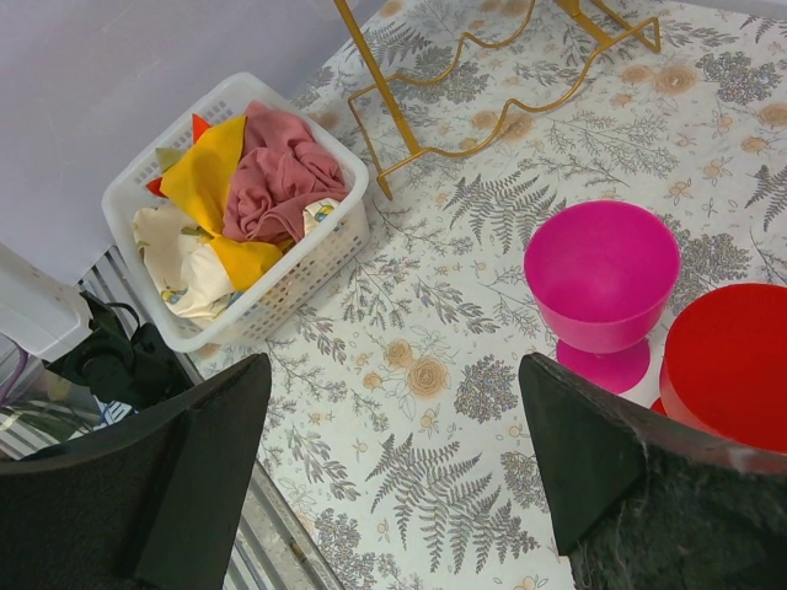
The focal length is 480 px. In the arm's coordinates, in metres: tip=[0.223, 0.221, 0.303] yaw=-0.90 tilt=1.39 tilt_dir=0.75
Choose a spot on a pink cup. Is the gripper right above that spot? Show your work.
Pink cup: pixel (603, 261)
Spot straight below the gripper: (534, 487)
Error right in the picture ~ 0.080 m
Error up in the picture ~ 0.133 m
Picture right, in the arm's axes = (cos(yaw), sin(yaw)) = (cos(-0.90), sin(-0.90)) = (0.622, -0.783)
Picture up, in the arm's axes = (-sin(yaw), cos(yaw)) = (0.783, 0.622)
Move = error right * picture right + error up * picture up = 0.080 * (0.622, -0.783) + 0.133 * (0.783, 0.622) = (0.154, 0.020) m
Target = tip + move = (0.223, 0.221) + (0.154, 0.020) = (0.377, 0.241) m
Length of the move = sqrt(0.154**2 + 0.020**2) = 0.155 m
Lined up (within 0.02 m)? 0.155 >= 0.02, so no
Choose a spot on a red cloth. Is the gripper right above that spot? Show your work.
Red cloth: pixel (285, 172)
Spot straight below the gripper: (534, 487)
Error right in the picture ~ -0.201 m
Error up in the picture ~ 0.306 m
Picture right, in the arm's axes = (cos(yaw), sin(yaw)) = (cos(-0.90), sin(-0.90)) = (0.622, -0.783)
Picture up, in the arm's axes = (-sin(yaw), cos(yaw)) = (0.783, 0.622)
Move = error right * picture right + error up * picture up = -0.201 * (0.622, -0.783) + 0.306 * (0.783, 0.622) = (0.115, 0.348) m
Target = tip + move = (0.223, 0.221) + (0.115, 0.348) = (0.338, 0.569) m
Length of the move = sqrt(0.115**2 + 0.348**2) = 0.367 m
Lined up (within 0.02 m)? 0.367 >= 0.02, so no
